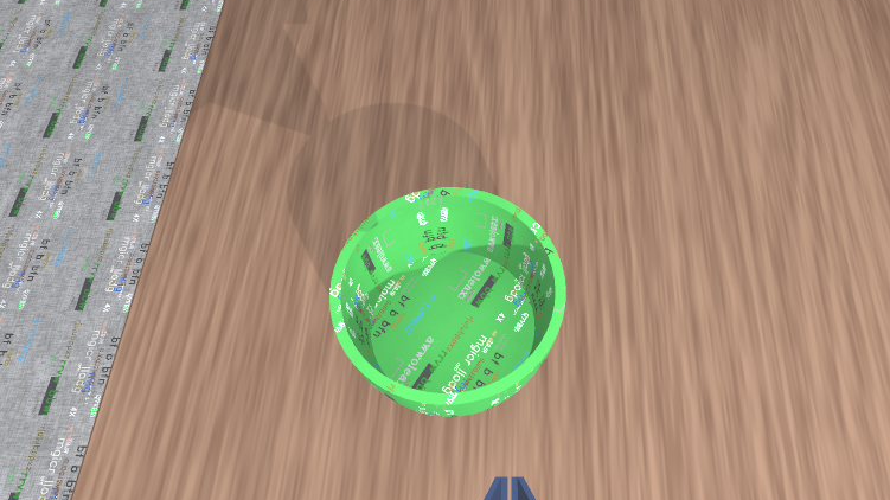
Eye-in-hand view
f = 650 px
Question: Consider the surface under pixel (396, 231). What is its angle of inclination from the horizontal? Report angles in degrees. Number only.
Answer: 85

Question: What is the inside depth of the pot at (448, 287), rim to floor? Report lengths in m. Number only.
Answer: 0.05

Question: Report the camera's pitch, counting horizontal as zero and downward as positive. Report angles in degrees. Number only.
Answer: 63

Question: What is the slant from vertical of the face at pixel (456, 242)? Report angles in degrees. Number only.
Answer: 11

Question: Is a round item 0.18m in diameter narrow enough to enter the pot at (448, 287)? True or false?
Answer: false

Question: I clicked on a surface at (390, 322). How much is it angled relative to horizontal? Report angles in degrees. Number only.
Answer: 0

